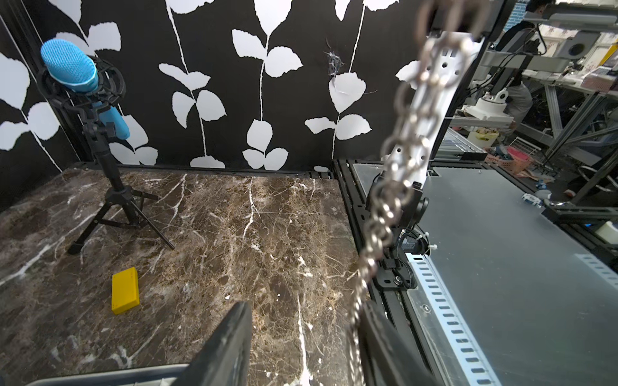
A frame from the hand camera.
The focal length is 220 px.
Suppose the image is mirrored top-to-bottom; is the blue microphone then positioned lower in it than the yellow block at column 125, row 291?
Yes.
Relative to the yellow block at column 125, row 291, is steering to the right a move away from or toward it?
Away from.
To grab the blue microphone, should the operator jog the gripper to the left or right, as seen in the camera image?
Left.
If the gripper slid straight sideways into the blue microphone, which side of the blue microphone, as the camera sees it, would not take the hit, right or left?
Left.
